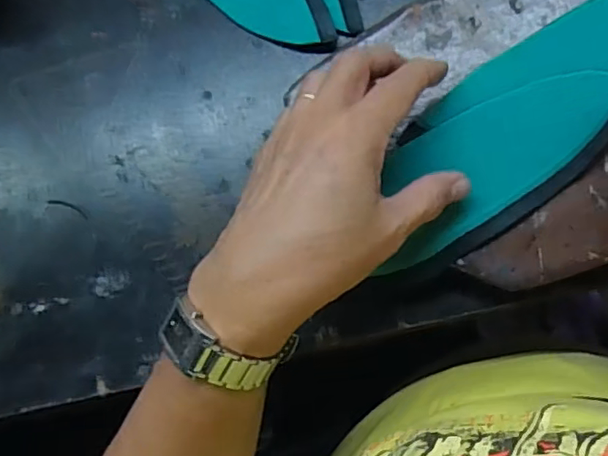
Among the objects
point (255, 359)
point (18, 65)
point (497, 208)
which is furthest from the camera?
point (18, 65)

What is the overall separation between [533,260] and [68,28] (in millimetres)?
327

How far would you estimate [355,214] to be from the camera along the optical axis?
0.24 meters

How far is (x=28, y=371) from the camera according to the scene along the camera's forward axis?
37.6 cm

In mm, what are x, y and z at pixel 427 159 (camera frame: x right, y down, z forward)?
(69, -37, 310)

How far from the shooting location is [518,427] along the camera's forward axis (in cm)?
26.6

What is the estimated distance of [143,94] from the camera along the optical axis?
38.6 centimetres

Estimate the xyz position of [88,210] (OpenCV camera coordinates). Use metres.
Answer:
(-0.130, -0.010, 0.381)

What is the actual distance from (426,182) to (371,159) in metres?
0.04

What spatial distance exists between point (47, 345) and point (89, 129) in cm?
13.6

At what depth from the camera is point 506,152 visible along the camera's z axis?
0.999 ft

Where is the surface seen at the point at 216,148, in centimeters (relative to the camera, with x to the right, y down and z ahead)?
(-5.0, -4.8, 36.7)

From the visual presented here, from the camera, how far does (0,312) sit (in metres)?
0.38

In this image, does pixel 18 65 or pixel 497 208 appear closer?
pixel 497 208

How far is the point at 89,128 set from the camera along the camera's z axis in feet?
1.27

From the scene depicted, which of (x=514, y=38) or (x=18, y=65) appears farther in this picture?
(x=18, y=65)

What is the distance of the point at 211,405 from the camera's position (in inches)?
10.02

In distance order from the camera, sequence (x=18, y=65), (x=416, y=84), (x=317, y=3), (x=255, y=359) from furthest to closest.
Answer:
(x=18, y=65)
(x=317, y=3)
(x=416, y=84)
(x=255, y=359)

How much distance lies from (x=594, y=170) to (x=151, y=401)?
10.00 inches

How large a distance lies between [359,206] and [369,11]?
6.83 inches

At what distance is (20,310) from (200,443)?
0.586 ft

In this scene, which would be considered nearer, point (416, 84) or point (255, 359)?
point (255, 359)

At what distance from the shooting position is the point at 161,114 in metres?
0.38
